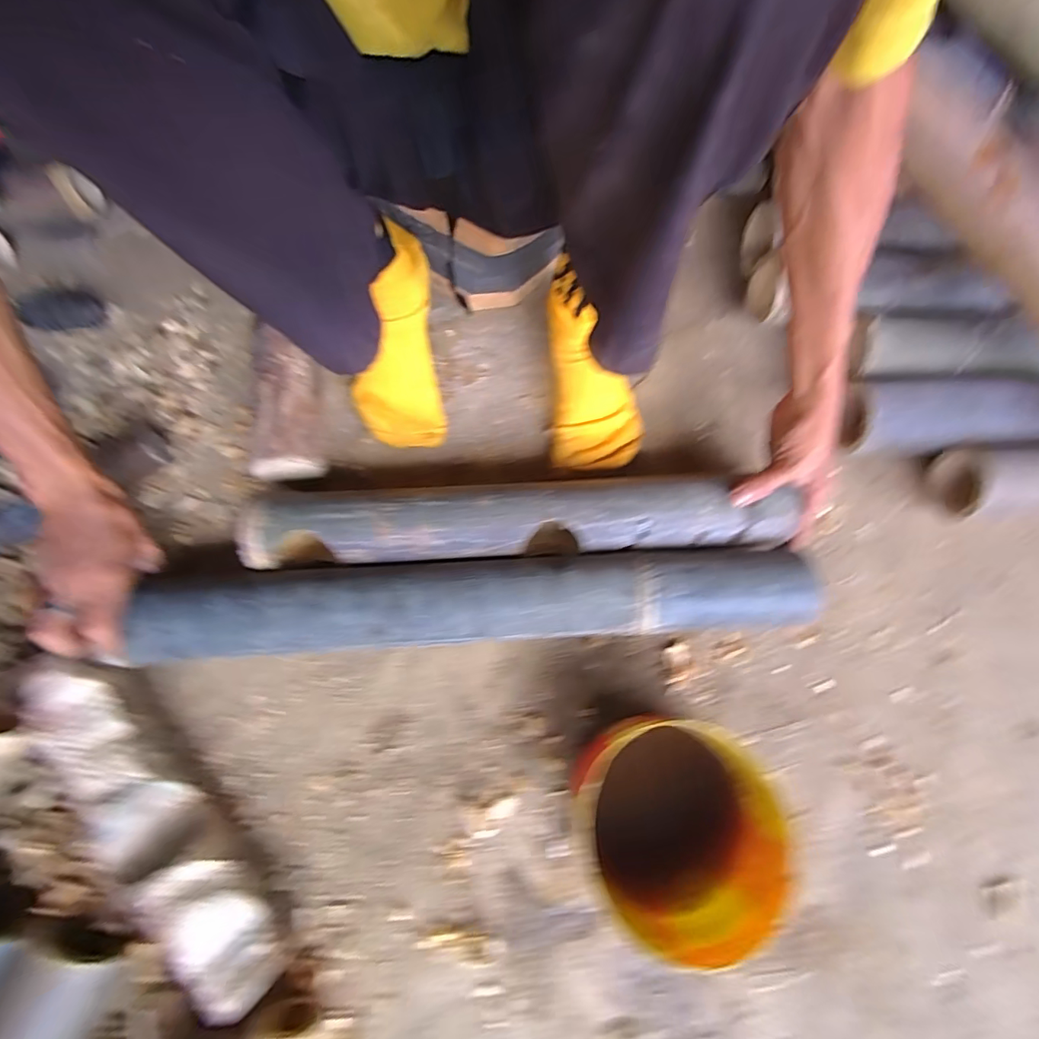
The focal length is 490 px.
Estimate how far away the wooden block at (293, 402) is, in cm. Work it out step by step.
Opposite edges: (265, 323), (264, 482)
Actual span ≈ 16.1 cm
Span in the image = √((265 − 264)² + (482 − 323)²) = 159 px
Distance = focal length × actual span / span in the image = 490 × 16.1 / 159 = 49.6 cm
